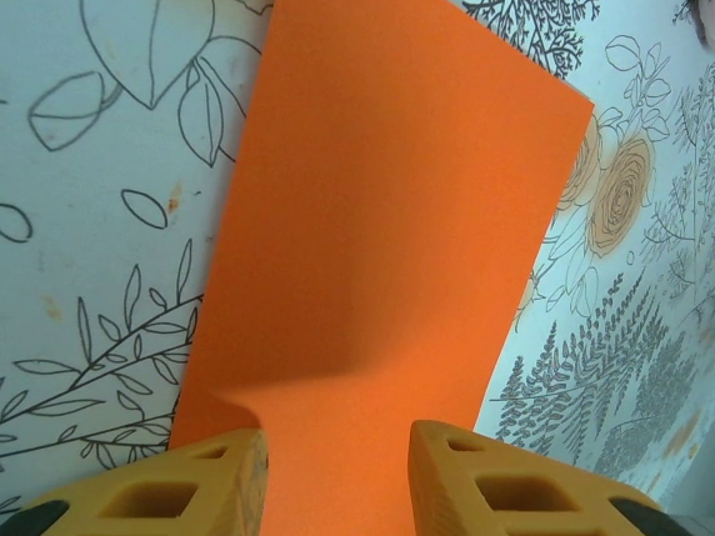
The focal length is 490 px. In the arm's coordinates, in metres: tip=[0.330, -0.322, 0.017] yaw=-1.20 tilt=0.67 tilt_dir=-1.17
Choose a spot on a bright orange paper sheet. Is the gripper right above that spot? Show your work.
Bright orange paper sheet: at (409, 148)
Where the gripper would land: (310, 424)
Offset right in the image ≈ 0.023 m
Offset up in the image ≈ 0.052 m
Image right, in the arm's axes = (cos(yaw), sin(yaw)) = (cos(-1.20), sin(-1.20)) = (0.362, -0.932)
Image up, in the arm's axes = (-sin(yaw), cos(yaw)) = (0.932, 0.362)
Move = offset right · image right + offset up · image up = 0.023 · (0.362, -0.932) + 0.052 · (0.932, 0.362) = (0.057, -0.003) m
New position = tip + move = (0.330, -0.322) + (0.057, -0.003) = (0.387, -0.325) m
Distance to move = √(0.057² + (-0.003)²) = 0.057 m
Lined up (within 0.02 m)? 0.057 ≥ 0.02, so no
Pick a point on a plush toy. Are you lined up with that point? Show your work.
Plush toy: at (711, 20)
Where the gripper would land: (310, 424)
Offset right in the image ≈ 0.134 m
Offset up in the image ≈ 0.074 m
Image right, in the arm's axes = (cos(yaw), sin(yaw)) = (cos(-1.20), sin(-1.20)) = (0.362, -0.932)
Image up, in the arm's axes = (-sin(yaw), cos(yaw)) = (0.932, 0.362)
Move = offset right · image right + offset up · image up = 0.134 · (0.362, -0.932) + 0.074 · (0.932, 0.362) = (0.117, -0.098) m
New position = tip + move = (0.330, -0.322) + (0.117, -0.098) = (0.447, -0.420) m
Distance to move = √(0.117² + (-0.098)²) = 0.153 m
Lined up (within 0.02 m)? 0.153 ≥ 0.02, so no
